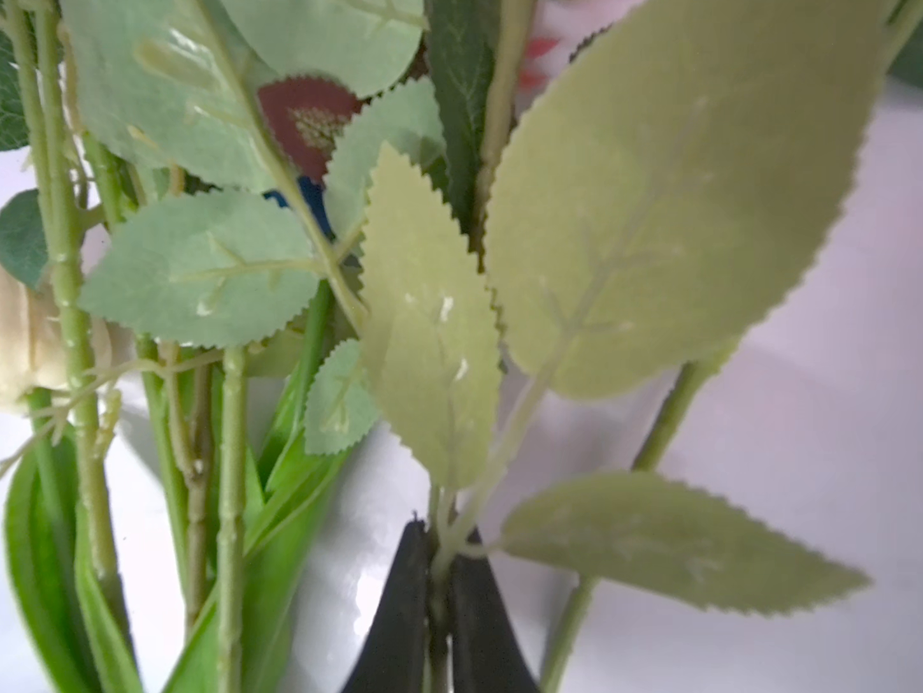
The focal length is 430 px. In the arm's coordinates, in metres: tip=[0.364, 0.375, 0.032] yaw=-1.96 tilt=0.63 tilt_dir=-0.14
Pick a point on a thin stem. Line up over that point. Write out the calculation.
Thin stem: pixel (234, 558)
Where the gripper would land: (437, 552)
Offset right in the picture ≈ -0.042 m
Offset up in the picture ≈ 0.000 m
Picture right, in the arm's axes = (cos(yaw), sin(yaw)) = (cos(-1.96), sin(-1.96)) = (-0.379, -0.925)
Picture up, in the arm's axes = (-sin(yaw), cos(yaw)) = (0.925, -0.379)
Move = offset right * picture right + offset up * picture up = -0.042 * (-0.379, -0.925) + 0.000 * (0.925, -0.379) = (0.016, 0.039) m
Target = tip + move = (0.364, 0.375) + (0.016, 0.039) = (0.380, 0.414) m
Length of the move = sqrt(0.016^2 + 0.039^2) = 0.042 m
Lined up before the move (within 0.02 m)? 0.042 >= 0.02, so no
